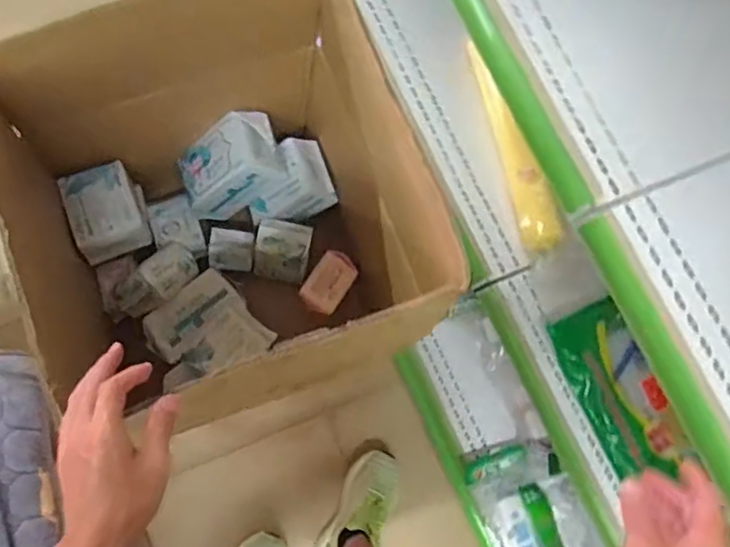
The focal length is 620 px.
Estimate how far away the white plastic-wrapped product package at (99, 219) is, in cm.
94.3
